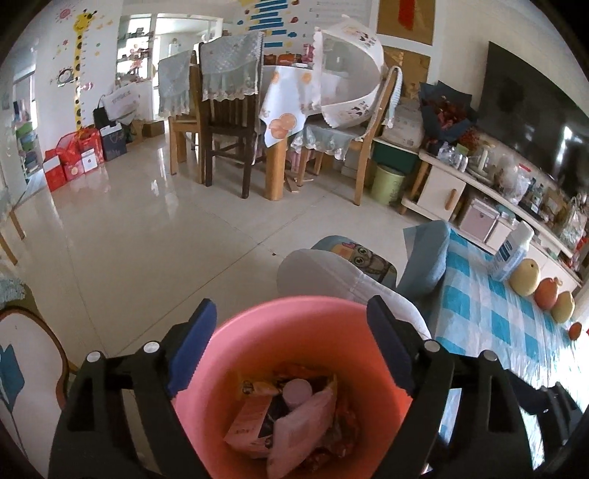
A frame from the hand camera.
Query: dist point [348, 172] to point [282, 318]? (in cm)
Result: ~169.1 cm
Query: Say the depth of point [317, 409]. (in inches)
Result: ~8.1 in
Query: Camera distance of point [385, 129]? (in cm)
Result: ~127.0 cm
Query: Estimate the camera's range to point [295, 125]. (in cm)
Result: ~104.5 cm
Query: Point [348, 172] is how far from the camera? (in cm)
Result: ~170.8 cm
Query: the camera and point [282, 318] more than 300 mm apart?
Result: no
